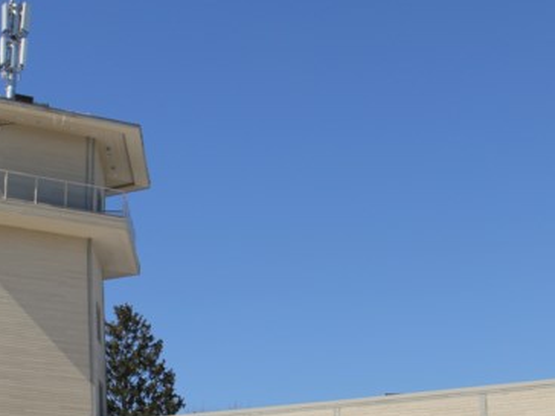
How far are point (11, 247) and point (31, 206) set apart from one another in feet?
4.64

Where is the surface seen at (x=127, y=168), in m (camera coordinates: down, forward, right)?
(-1.30, 38.55, -4.92)

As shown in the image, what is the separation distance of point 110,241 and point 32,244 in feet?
8.35

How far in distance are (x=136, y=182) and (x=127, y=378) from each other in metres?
18.3

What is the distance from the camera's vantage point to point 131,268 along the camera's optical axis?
38761 millimetres

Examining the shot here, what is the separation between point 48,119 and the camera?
35.2 m

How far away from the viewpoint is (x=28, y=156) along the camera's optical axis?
117ft

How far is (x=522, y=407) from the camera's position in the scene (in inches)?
1196

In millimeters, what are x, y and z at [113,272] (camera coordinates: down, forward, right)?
(2119, 39049, -5469)

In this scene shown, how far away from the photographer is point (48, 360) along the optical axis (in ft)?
111

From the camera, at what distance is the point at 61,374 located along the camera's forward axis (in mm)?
34052

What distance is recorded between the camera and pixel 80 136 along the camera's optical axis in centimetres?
3634

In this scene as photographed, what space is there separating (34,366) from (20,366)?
43cm

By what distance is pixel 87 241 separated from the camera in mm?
35945

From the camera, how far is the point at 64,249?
116 feet

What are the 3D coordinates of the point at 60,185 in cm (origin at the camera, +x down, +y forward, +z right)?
(-70, 3536, -655)

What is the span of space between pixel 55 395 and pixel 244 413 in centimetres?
558
